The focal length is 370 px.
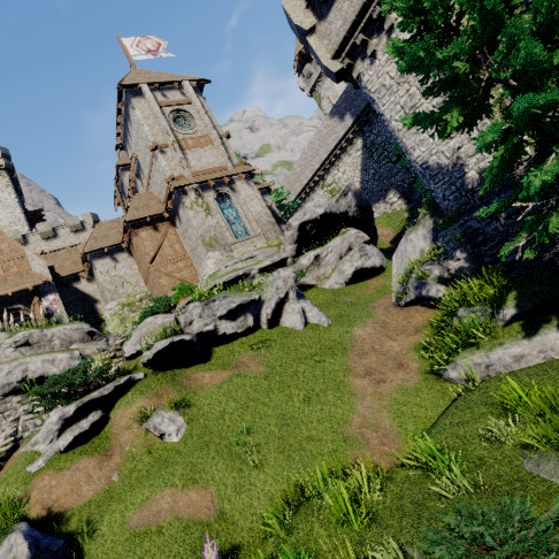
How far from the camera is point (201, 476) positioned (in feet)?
28.9

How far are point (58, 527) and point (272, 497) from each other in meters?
4.95

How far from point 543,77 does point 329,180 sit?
30.0m

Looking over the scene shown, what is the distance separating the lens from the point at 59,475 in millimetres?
9288

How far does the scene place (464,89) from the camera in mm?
8223

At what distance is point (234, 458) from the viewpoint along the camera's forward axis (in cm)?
927

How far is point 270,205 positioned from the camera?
103ft

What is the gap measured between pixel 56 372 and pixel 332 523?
1399cm

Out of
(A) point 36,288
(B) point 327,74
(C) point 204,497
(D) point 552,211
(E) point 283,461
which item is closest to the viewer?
(D) point 552,211

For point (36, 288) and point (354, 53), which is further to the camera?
point (36, 288)

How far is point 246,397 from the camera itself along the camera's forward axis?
448 inches

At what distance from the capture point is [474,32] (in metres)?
7.49

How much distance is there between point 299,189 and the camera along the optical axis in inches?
1552

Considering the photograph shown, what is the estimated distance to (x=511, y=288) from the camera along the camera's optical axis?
33.8ft

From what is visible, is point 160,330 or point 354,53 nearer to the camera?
point 160,330

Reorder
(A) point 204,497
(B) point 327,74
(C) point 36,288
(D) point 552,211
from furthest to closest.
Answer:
(C) point 36,288
(B) point 327,74
(A) point 204,497
(D) point 552,211

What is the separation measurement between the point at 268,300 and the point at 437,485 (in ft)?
30.8

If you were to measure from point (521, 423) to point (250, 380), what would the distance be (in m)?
7.49

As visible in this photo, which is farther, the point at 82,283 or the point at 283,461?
the point at 82,283

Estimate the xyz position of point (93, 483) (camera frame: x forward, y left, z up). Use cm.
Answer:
(914, 473, -518)

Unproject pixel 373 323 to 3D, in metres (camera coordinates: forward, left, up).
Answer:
(14.23, -3.54, -1.68)

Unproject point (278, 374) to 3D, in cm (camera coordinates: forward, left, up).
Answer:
(1225, 4, -315)

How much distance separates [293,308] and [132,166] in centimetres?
2196
